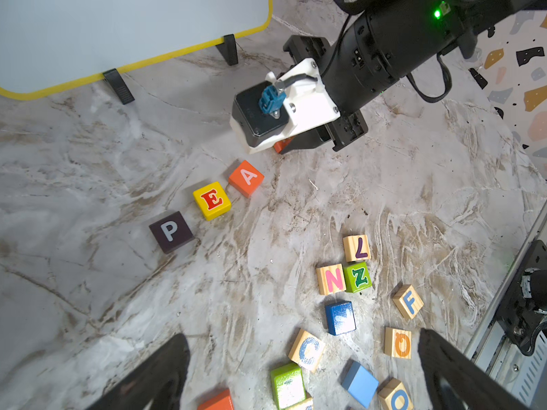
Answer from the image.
How far apart sideways are the gripper tips and the green block at (288, 387), and in what direction? Answer in cm. Answer in JSON. Count left as positive. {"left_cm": 1.8}
How far apart sideways are the gripper tips and the plain light blue block at (361, 383), and in what direction? Answer in cm. Answer in JSON. Use signs: + is left. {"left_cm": -6.1}
Along the line the hand is pointing, how far ahead of the fingertips does the plain light blue block at (361, 383) lie? Answer in cm. Answer in JSON. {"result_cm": 8.5}
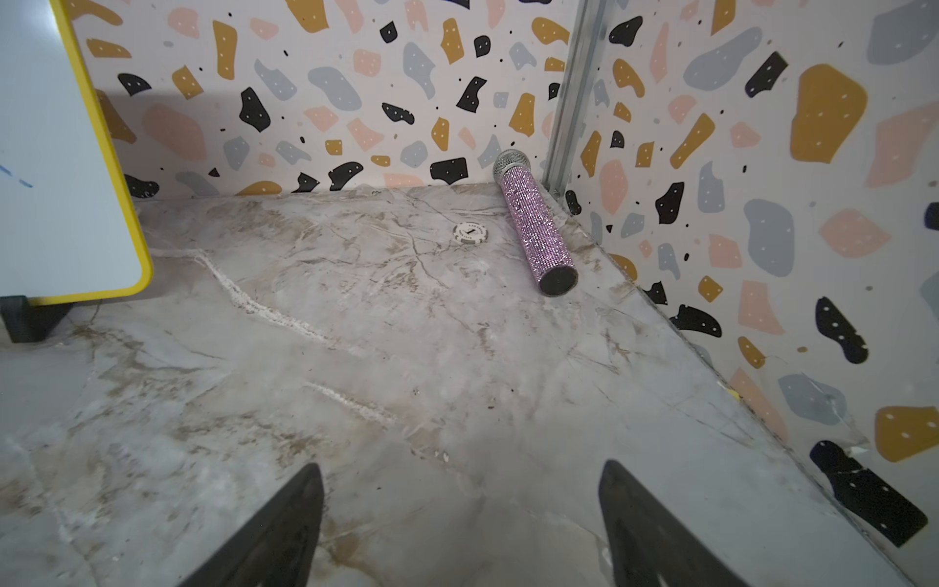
How far apart sideways are the gripper tips and the glittery purple microphone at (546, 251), and in what direction? Answer in cm. Answer in JSON. Positive means left. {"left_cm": -7.3}
How far apart sideways are the gripper tips and the white chip, and in what direction? Answer in cm. Answer in JSON. Positive means left. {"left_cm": -0.7}
Along the line the hand is pointing, how far ahead of the fingertips does the glittery purple microphone lie? Answer in cm. Answer in JSON. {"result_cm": 21.8}
